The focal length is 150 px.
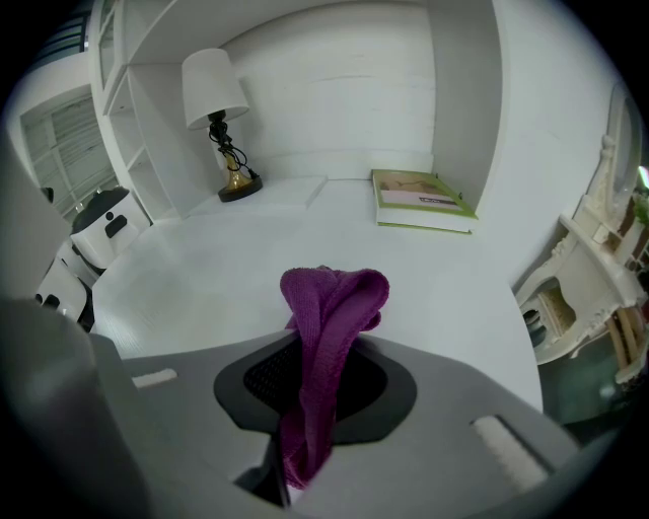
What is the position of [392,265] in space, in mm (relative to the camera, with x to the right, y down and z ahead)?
(80, 12, 166)

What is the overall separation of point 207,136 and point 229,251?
1.636 feet

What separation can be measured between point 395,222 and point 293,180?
12.45 inches

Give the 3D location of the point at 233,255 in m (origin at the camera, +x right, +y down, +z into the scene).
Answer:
(-0.133, 0.002, 0.211)

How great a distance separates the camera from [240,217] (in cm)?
30.2

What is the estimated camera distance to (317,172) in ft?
1.362

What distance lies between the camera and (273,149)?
0.406 m

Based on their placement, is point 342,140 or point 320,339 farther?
point 342,140

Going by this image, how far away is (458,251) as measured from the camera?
0.166 meters

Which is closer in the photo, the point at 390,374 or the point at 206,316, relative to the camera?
the point at 390,374

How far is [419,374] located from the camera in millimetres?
46

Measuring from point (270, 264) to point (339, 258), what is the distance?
87 millimetres

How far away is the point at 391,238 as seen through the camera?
0.199 metres

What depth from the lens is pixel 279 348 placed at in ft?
0.237

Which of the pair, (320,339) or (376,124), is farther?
(376,124)

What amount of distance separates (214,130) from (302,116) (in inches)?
9.16

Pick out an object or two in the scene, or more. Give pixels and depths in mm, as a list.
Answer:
- purple cloth (331, 304): 91 mm

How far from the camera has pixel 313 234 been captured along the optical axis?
0.224 metres
